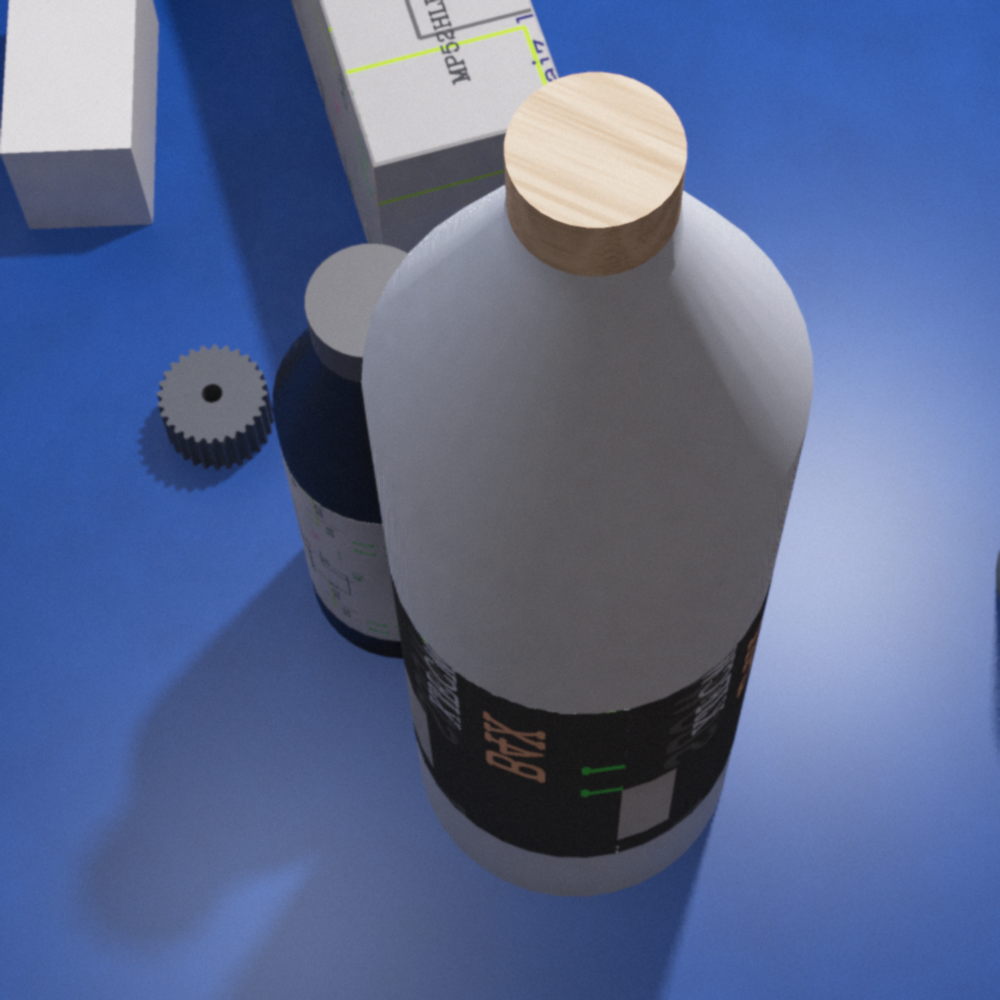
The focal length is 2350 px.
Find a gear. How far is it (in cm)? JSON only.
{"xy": [215, 407], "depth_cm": 69.4}
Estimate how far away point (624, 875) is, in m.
0.64
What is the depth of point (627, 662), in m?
0.48
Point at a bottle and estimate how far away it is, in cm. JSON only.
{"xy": [583, 490], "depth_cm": 42.7}
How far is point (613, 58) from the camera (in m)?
0.77
